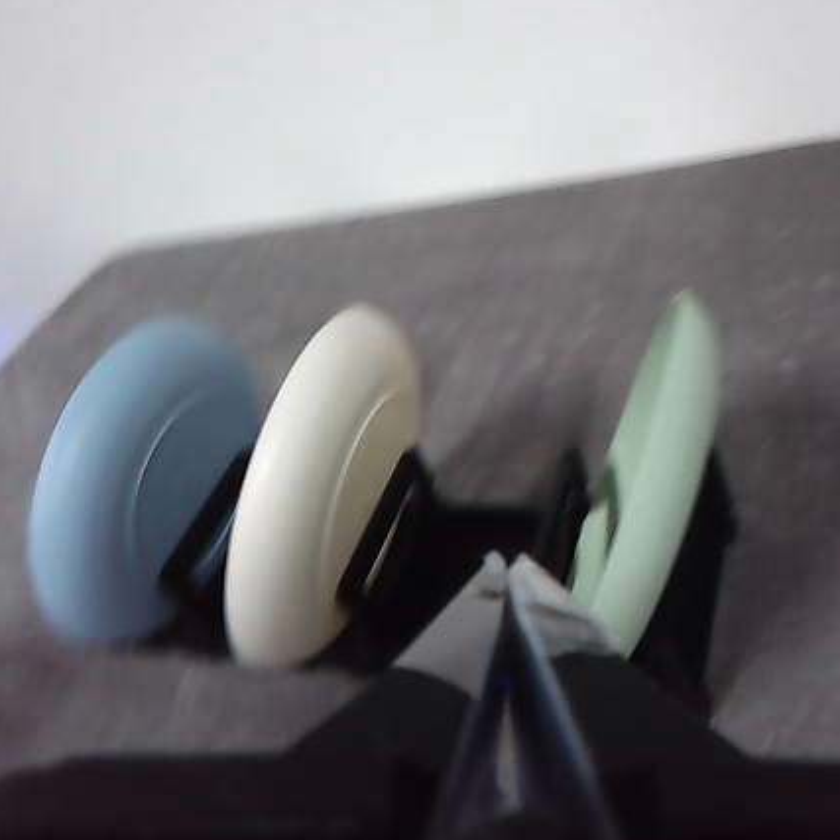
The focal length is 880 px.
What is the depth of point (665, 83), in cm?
75.2
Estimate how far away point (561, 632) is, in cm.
10.6
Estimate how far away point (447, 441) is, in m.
0.63
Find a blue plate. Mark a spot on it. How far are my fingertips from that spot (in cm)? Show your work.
Where the fingertips would meet: at (508, 585), depth ≈ 13.4 cm
Blue plate: at (130, 477), depth ≈ 45.0 cm
Forward = object depth - fingertip depth = 45.0 - 13.4 = 31.6 cm
Right of the fingertips ≈ -19.1 cm
Down from the fingertips ≈ 0.6 cm
Straight-line distance = sqrt(forward^2 + right^2 + down^2) = sqrt(31.6^2 + (-19.1)^2 + 0.6^2) = 36.9 cm
